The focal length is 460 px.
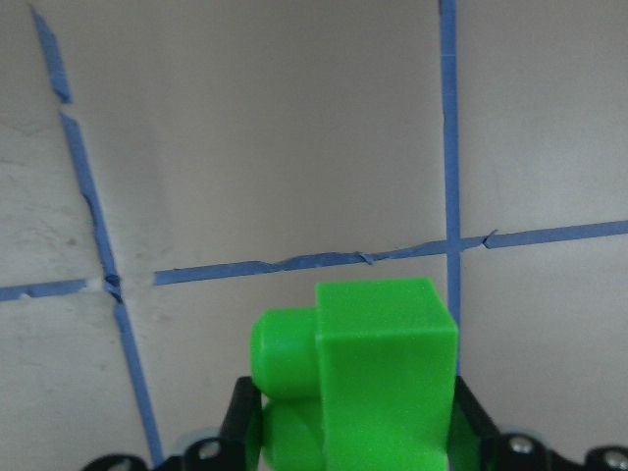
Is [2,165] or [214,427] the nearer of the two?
[2,165]

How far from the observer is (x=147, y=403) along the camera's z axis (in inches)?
13.59

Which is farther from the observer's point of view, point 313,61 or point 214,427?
point 214,427

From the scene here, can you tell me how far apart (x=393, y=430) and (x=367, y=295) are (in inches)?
1.58

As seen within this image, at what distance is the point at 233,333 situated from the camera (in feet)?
1.09

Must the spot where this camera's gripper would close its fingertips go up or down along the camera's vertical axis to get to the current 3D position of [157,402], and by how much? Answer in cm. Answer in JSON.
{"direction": "down", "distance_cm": 6.9}

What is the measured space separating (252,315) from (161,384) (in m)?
0.09

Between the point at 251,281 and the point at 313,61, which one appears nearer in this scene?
the point at 313,61

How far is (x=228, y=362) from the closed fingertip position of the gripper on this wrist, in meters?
0.20

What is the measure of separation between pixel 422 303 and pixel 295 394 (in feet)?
0.15

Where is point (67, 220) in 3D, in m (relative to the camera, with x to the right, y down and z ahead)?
(-0.162, -0.010, 0.298)

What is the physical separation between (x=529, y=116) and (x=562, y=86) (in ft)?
0.09

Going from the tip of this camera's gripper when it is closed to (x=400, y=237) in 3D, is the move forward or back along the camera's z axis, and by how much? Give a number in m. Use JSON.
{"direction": "forward", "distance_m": 0.158}

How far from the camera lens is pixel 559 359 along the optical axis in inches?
14.13

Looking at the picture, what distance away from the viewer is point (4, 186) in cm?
28.8

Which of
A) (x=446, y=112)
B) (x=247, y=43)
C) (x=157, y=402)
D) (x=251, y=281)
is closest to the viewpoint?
(x=247, y=43)

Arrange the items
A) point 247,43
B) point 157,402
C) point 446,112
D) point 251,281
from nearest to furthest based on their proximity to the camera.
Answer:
point 247,43
point 446,112
point 251,281
point 157,402

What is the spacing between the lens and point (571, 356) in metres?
0.36

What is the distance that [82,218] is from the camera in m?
0.30

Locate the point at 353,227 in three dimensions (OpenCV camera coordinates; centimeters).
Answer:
(2.6, -0.6, 31.3)

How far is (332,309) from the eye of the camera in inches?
5.32

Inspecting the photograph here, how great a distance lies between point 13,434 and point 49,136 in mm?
232

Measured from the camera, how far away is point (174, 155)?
29.0 cm

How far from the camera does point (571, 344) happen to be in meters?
0.36

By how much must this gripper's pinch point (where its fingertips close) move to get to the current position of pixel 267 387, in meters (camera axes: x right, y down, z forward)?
(-0.026, -0.012, -0.023)

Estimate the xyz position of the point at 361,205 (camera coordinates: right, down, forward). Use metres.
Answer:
(0.031, -0.020, 0.309)

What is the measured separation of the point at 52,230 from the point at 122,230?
4.5cm
